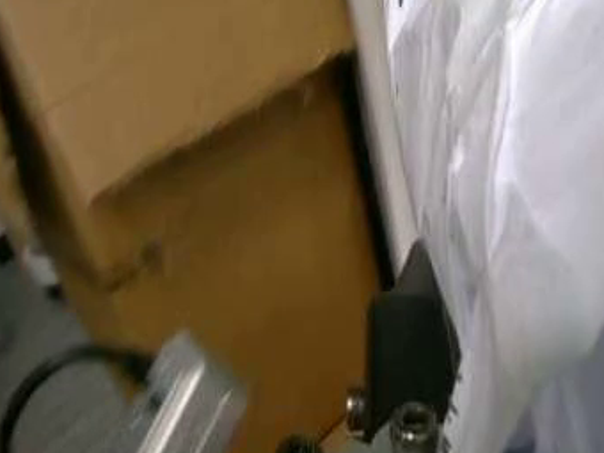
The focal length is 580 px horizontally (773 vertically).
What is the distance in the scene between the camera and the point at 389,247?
30.52 inches

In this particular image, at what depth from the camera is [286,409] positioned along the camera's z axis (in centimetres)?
76.7

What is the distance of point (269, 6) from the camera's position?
615 millimetres

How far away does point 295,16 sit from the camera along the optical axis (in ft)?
2.047

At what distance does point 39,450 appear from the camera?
41.65 inches

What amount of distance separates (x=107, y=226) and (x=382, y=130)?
0.304 meters

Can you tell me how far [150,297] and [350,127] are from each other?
293mm

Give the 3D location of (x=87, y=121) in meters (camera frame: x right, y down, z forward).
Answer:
(-0.190, -0.070, 0.549)

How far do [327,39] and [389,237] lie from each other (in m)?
0.224

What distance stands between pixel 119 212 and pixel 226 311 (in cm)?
15.2

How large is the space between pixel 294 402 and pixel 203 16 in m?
0.389

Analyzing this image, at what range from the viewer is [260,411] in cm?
73.8

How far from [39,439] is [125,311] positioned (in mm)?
563

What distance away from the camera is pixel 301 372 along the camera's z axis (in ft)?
2.524

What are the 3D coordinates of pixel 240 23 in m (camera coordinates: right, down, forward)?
(-0.059, -0.154, 0.604)

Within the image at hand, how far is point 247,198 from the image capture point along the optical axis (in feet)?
2.253

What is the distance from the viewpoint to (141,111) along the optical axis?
56.6 centimetres

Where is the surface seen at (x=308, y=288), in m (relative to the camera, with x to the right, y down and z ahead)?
(0.011, 0.062, 0.755)
